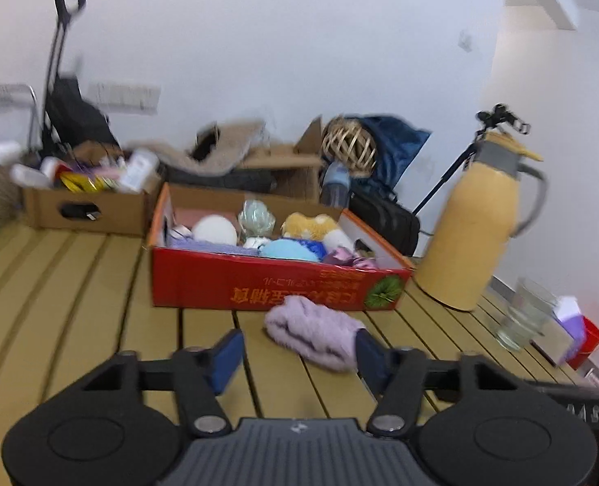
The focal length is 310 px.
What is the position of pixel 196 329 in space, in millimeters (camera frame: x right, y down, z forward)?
(-104, 86, 286)

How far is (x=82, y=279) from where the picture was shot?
29.3 centimetres

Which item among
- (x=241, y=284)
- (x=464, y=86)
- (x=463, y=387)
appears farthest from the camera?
(x=464, y=86)

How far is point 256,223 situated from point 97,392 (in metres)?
0.426

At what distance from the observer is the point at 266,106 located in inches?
38.39

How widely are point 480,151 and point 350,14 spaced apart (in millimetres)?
839

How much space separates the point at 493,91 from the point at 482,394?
170.8 cm

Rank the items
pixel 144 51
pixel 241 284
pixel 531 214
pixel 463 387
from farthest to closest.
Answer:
pixel 144 51 → pixel 531 214 → pixel 241 284 → pixel 463 387

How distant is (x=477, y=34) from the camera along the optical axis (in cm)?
105.5

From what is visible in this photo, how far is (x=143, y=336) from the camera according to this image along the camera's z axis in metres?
0.252

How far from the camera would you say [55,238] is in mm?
345

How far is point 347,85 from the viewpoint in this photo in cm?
102.2

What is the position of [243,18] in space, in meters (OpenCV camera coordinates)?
(-0.185, -0.757, 0.809)

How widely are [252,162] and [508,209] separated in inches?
19.83

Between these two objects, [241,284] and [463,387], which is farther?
[241,284]

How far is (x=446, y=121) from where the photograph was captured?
121.1 centimetres

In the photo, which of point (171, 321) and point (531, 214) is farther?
point (531, 214)

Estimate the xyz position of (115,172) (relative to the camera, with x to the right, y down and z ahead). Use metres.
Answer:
(-0.325, -0.130, 0.459)

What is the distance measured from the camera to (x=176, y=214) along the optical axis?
452 mm

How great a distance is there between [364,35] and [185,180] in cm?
91.2

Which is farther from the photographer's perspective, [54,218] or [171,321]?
[54,218]

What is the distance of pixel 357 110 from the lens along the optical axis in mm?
1076

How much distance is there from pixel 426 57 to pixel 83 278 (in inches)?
54.62
